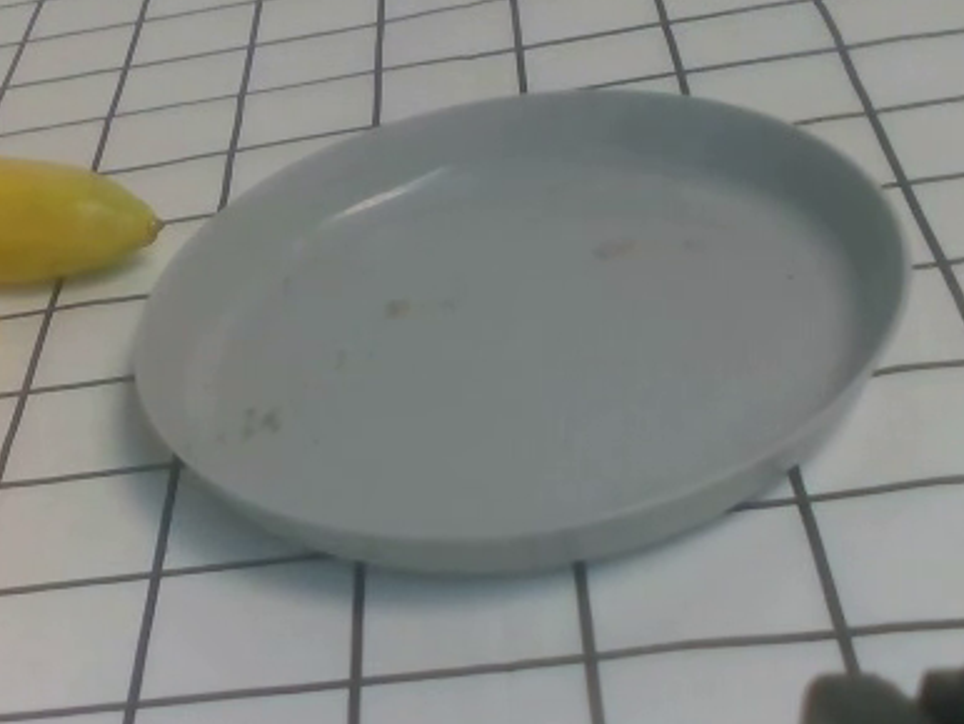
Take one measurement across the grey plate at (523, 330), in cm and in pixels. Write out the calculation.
Real size: about 18.4 cm
Edges: (143, 400), (905, 265)
Size in the image = sqrt((905 - 143)^2 + (400 - 265)^2) = 774 px
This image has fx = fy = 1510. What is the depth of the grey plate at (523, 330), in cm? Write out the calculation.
Distance = focal length * real size / size in the image = 1510 * 18.4 / 774 = 35.9 cm
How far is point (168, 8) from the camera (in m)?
0.599
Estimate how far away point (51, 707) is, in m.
0.327
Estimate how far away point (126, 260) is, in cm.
45.9
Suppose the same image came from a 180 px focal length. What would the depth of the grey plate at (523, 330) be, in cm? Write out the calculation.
Distance = focal length * real size / size in the image = 180 * 18.4 / 774 = 4.3 cm
